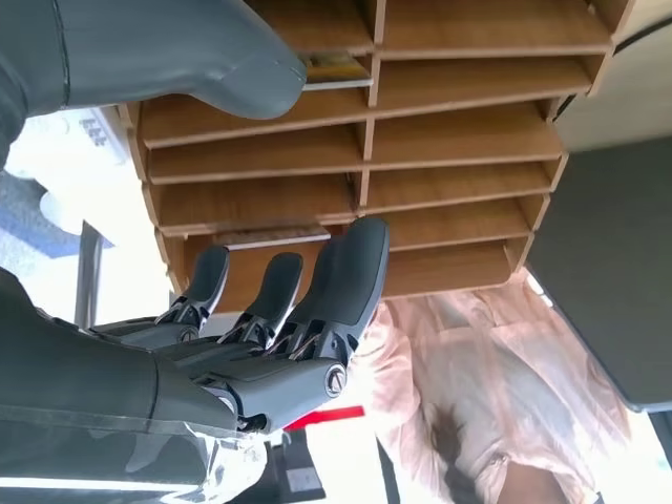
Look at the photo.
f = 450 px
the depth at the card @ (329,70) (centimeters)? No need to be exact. 17 centimeters
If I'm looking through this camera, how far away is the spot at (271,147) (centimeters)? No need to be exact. 21 centimeters
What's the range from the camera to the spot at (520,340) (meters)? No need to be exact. 0.79 meters
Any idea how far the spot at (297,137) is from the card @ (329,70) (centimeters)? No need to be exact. 5 centimeters
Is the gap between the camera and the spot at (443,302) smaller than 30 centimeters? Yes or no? no
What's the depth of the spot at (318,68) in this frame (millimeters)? 169 millimeters
